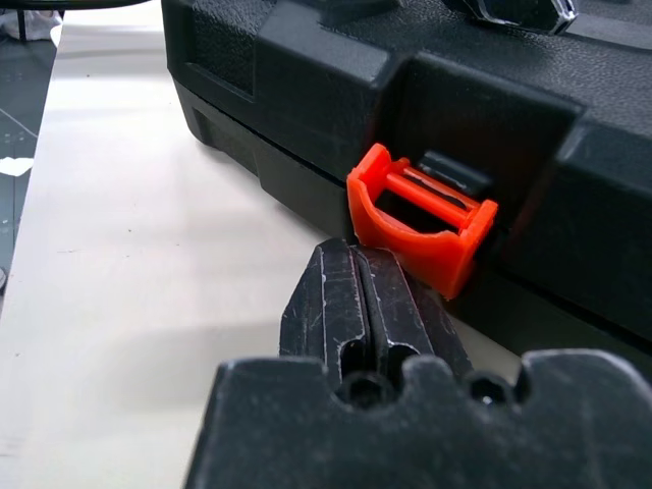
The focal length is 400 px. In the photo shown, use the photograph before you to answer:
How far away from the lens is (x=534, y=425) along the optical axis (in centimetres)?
4.1

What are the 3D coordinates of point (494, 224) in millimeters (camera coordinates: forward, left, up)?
(81, -35, 4)

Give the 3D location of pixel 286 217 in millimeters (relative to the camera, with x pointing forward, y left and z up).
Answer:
(134, 12, 9)

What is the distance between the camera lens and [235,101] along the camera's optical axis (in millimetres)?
111

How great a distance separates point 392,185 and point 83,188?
114 mm

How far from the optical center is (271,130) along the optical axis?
0.106 metres

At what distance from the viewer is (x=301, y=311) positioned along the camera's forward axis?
6.9 cm

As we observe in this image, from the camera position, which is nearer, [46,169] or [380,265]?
[380,265]

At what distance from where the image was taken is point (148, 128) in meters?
0.168

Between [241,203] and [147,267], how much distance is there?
1.50 inches

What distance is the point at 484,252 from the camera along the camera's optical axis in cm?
8.3

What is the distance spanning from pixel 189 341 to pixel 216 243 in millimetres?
34

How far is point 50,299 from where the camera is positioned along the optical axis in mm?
107

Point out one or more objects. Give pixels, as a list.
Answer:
- small orange latch [417,219]

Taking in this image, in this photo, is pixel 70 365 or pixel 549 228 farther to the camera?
pixel 70 365

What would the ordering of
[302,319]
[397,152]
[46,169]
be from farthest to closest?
[46,169]
[397,152]
[302,319]

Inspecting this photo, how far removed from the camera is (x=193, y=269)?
117mm
